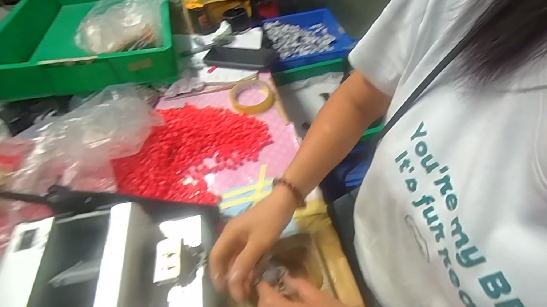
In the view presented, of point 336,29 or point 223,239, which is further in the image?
point 336,29

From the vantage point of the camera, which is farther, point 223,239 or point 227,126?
point 227,126

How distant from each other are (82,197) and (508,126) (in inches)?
16.23

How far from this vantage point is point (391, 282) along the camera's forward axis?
13.65 inches

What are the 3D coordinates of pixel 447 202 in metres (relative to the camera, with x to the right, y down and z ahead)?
(0.132, 0.037, 0.205)

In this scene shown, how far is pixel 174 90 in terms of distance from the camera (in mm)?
618

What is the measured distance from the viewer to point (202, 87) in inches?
24.41

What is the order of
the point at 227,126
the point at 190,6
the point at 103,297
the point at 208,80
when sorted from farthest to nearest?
the point at 190,6, the point at 208,80, the point at 227,126, the point at 103,297

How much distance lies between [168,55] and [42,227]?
0.396m

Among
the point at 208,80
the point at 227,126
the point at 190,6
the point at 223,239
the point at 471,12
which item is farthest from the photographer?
the point at 190,6

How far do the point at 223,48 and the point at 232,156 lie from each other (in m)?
0.366

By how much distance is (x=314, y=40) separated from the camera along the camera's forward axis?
1357 millimetres

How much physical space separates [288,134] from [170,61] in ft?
0.993

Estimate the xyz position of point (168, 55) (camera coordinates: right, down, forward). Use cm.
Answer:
(-22.1, -20.6, 56.1)

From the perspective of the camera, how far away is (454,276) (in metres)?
0.191

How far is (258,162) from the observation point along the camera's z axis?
488 mm

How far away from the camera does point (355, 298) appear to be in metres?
0.356

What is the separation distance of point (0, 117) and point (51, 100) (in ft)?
0.294

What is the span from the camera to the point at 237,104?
1.851 feet

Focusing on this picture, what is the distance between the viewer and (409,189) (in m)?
0.230

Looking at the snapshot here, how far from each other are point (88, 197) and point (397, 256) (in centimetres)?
37.1

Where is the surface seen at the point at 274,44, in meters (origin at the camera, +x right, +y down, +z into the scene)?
(0.003, -0.510, 1.250)

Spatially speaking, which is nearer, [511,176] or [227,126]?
[511,176]
